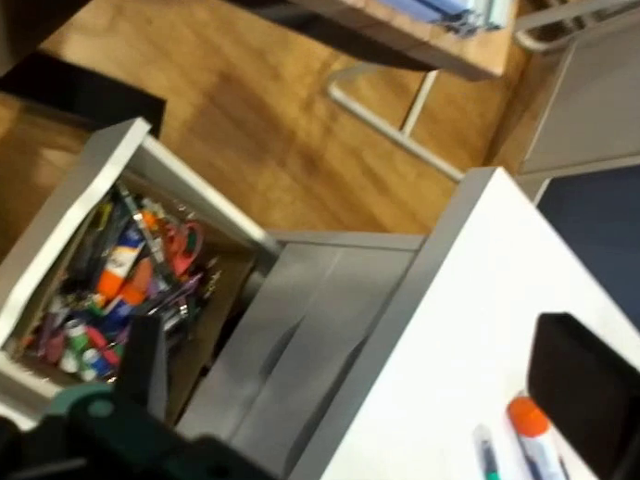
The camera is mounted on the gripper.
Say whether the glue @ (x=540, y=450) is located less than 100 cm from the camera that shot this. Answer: yes
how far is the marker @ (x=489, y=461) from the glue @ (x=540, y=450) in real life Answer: 5.0 cm
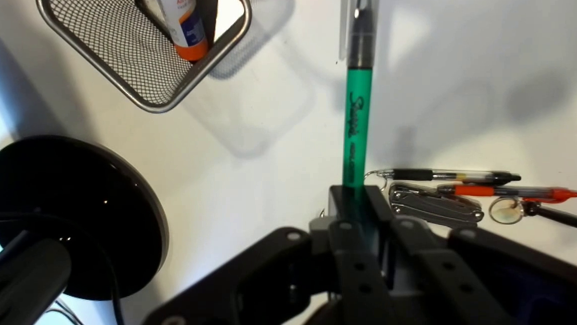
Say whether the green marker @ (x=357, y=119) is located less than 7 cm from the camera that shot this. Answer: no
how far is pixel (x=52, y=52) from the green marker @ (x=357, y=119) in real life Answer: 31.1 cm
